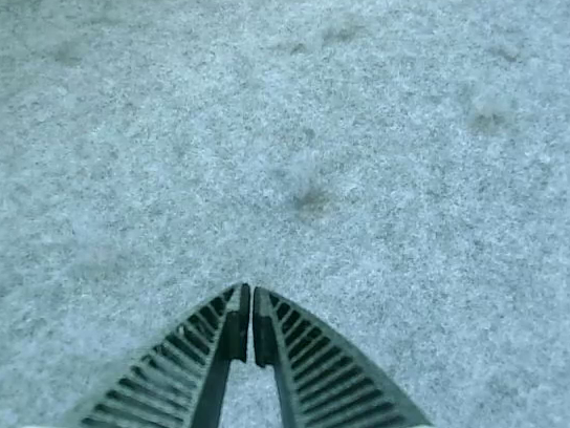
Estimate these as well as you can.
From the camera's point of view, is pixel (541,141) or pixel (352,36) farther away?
pixel (352,36)
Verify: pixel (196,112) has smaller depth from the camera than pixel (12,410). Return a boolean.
false
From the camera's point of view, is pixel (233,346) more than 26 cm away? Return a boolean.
false
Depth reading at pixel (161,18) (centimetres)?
27.4 cm
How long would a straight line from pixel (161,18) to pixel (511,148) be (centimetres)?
20.3 cm
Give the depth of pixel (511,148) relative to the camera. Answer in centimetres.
22.2 cm
